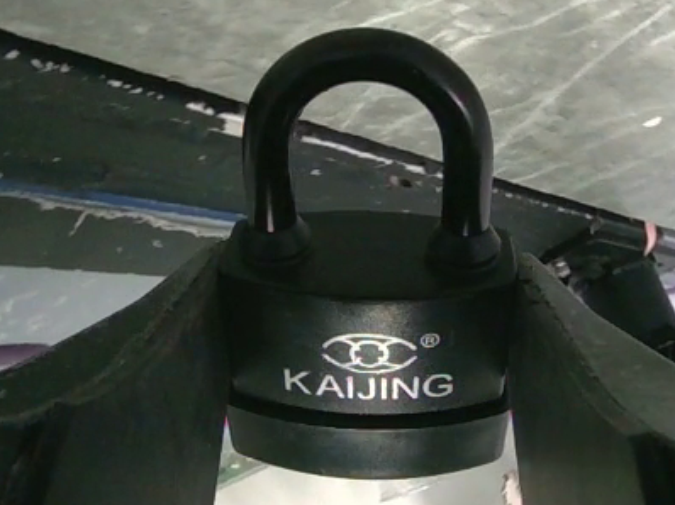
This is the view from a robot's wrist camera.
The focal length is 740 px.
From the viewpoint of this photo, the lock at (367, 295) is 5 inches away.
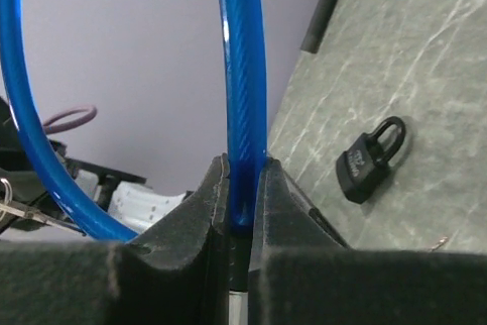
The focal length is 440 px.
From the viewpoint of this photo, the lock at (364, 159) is 16 inches away.
